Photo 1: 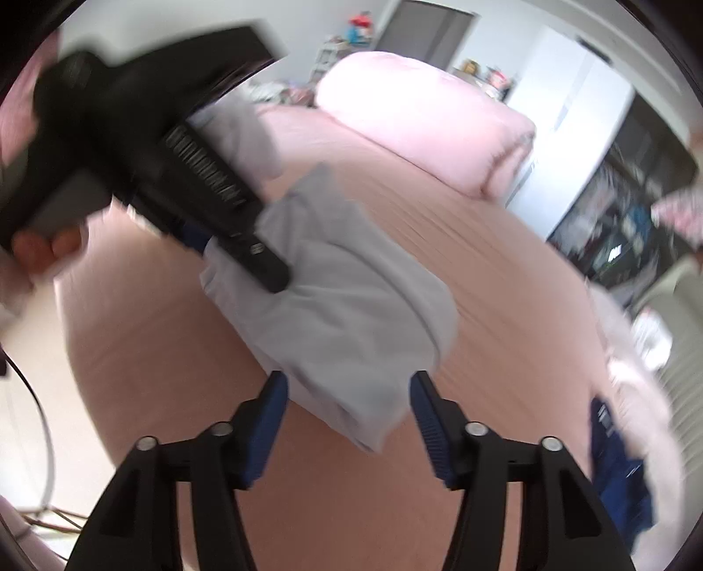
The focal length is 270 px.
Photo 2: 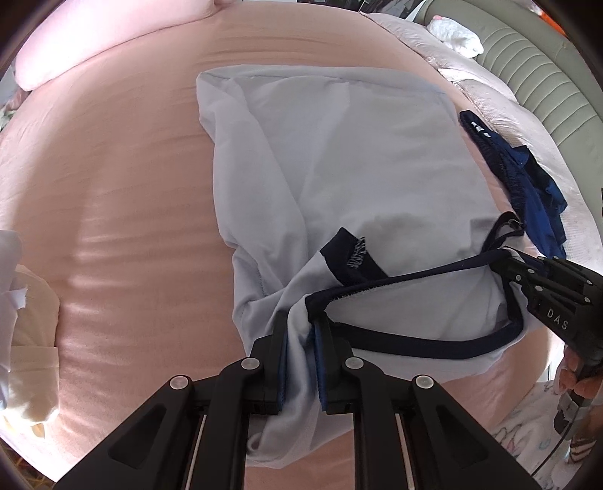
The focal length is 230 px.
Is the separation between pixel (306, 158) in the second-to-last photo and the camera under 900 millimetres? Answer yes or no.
Yes
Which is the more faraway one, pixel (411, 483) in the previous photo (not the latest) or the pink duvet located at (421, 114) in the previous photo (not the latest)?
The pink duvet located at (421, 114) in the previous photo (not the latest)
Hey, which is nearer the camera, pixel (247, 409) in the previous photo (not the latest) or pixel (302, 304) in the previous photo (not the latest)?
Pixel (247, 409) in the previous photo (not the latest)
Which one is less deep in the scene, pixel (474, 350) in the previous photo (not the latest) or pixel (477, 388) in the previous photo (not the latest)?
Pixel (477, 388) in the previous photo (not the latest)
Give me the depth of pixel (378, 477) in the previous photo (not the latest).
163 millimetres
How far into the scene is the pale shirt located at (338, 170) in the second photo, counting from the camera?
175 millimetres
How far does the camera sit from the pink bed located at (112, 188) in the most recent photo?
151 millimetres
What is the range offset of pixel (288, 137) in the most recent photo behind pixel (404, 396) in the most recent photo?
121 millimetres
